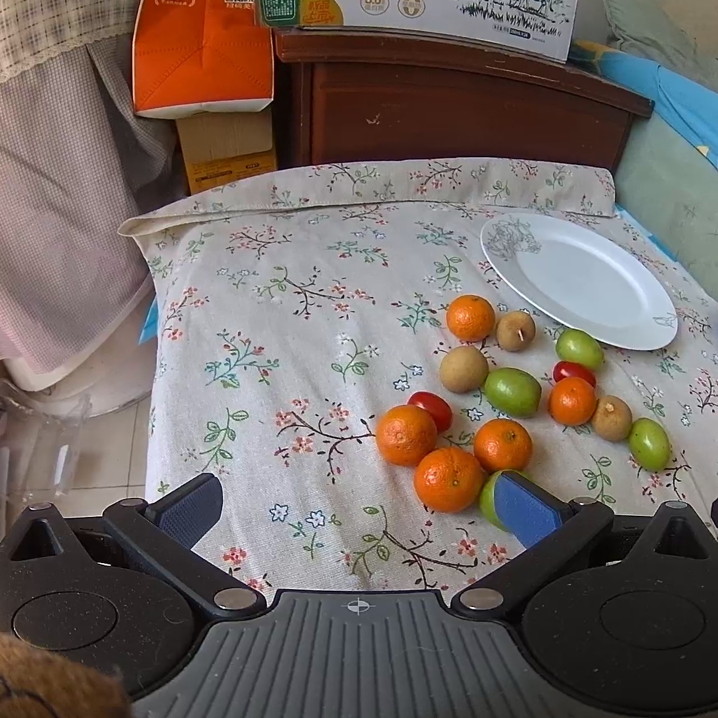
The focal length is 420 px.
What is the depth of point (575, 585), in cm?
5.9
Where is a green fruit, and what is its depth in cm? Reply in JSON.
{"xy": [511, 388], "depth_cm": 22.9}
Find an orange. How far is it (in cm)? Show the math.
Pixel: (448, 480)
Edge pixels: (419, 497), (478, 462)
Apparent size = √((478 − 419)² + (497 − 462)²) = 69 px
True size ≈ 3.3 cm
Distance from the camera = focal length × true size ÷ apparent size = 420 × 3.3 ÷ 69 = 20.1 cm
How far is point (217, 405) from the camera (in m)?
0.238
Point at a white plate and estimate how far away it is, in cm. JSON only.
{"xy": [561, 266], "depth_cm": 35.2}
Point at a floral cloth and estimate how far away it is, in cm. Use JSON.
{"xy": [304, 289], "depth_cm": 30.8}
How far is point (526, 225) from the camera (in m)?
0.386
